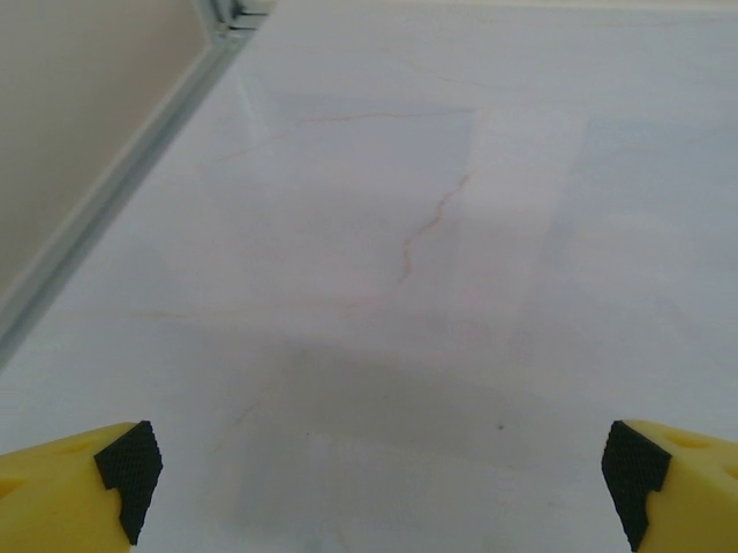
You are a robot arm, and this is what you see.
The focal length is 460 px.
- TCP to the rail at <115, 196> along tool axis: 22.8 cm.
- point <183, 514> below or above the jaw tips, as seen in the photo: Below.
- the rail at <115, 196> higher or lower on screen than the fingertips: Higher.
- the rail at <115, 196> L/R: Left.
